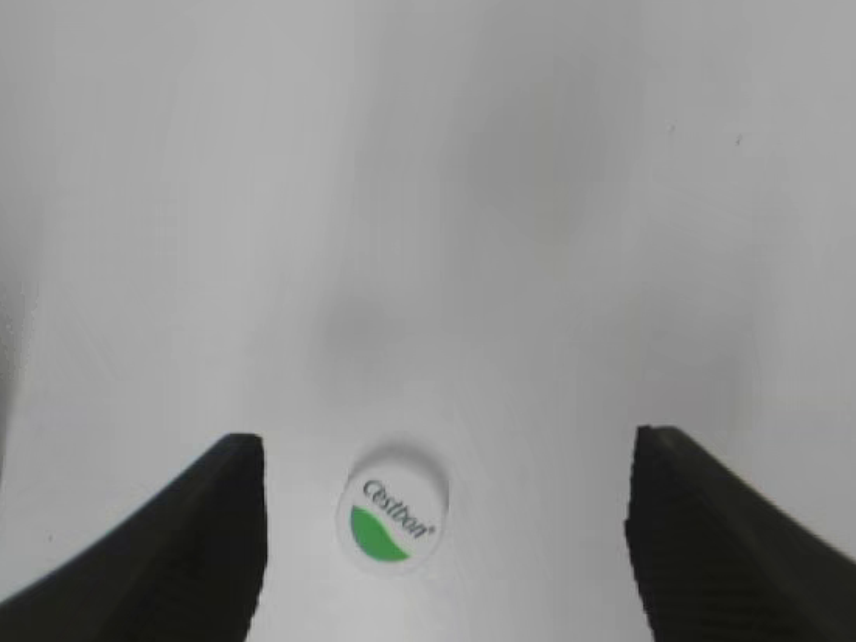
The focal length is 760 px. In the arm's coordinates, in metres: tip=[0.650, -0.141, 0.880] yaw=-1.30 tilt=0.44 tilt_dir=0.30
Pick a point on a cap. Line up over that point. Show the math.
Cap: at (441, 519)
Going straight down, the gripper lands at: (448, 419)
Error right in the picture ≈ -0.002 m
Error up in the picture ≈ -0.029 m
Picture right, in the arm's axes = (cos(yaw), sin(yaw)) = (cos(-1.30), sin(-1.30)) = (0.267, -0.964)
Picture up, in the arm's axes = (-sin(yaw), cos(yaw)) = (0.964, 0.267)
Move = error right × picture right + error up × picture up = -0.002 × (0.267, -0.964) + (-0.029) × (0.964, 0.267) = (-0.028, -0.006) m
New position = tip + move = (0.650, -0.141) + (-0.028, -0.006) = (0.622, -0.147) m
Length of the move = √((-0.028)² + (-0.006)²) = 0.029 m
Lined up already (within 0.02 m)? 0.029 ≥ 0.02, so no
